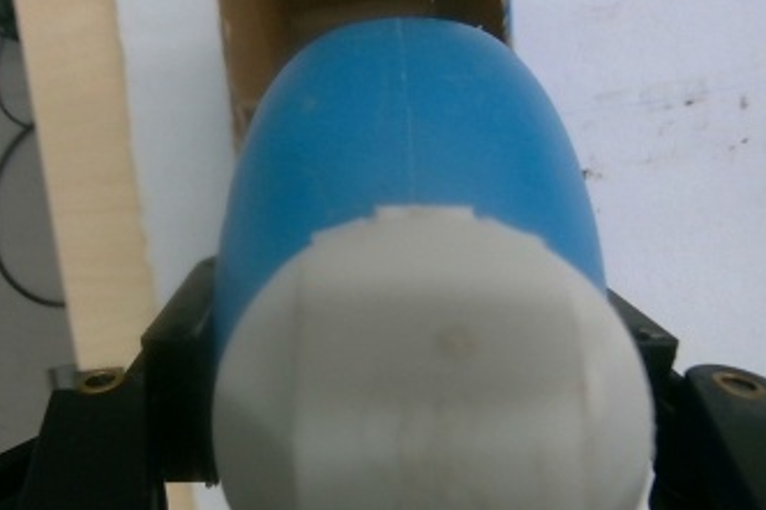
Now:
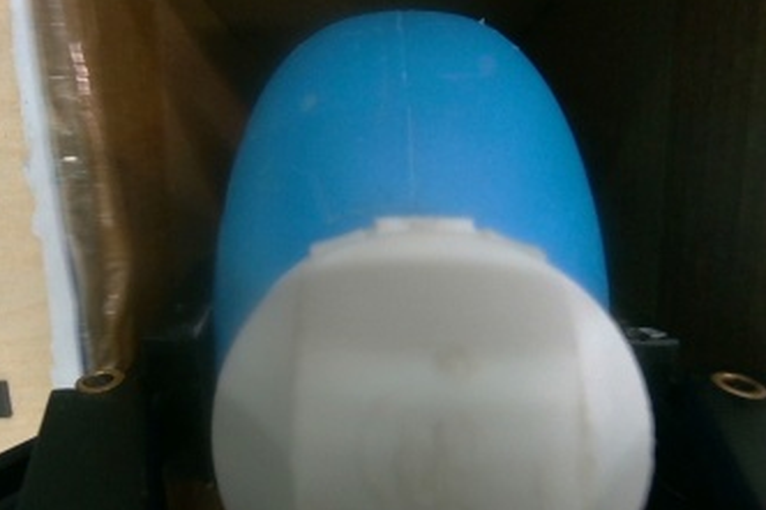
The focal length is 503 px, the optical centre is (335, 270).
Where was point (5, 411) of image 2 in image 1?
hidden
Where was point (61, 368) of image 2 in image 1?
hidden
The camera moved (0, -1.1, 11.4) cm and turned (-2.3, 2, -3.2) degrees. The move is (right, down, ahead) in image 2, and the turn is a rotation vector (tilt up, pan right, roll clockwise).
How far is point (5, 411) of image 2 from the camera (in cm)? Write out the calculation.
Match in image 1: hidden, so can't triangulate
Depth ~ 27.8 cm
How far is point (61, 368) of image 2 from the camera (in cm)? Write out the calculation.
Match in image 1: hidden, so can't triangulate
Depth ~ 27.2 cm
